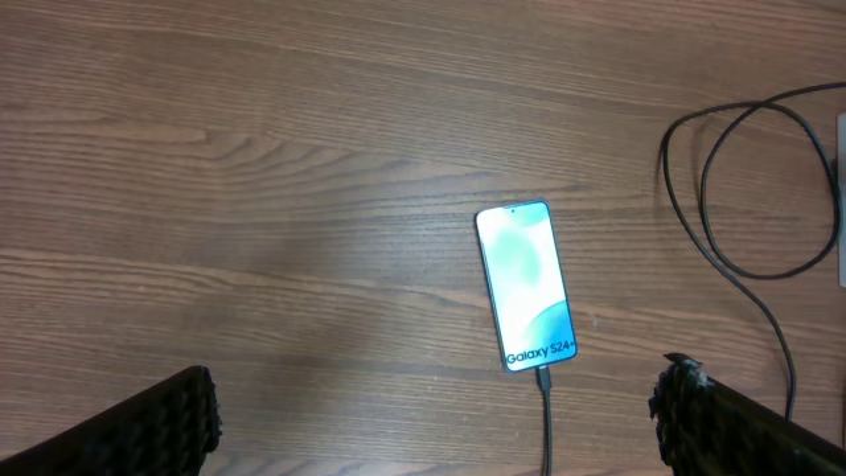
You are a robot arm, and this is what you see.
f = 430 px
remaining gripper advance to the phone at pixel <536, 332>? about 263 millimeters
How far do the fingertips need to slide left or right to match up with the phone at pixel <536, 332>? right by 108 millimeters
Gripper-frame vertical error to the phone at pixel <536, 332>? down by 192 millimeters
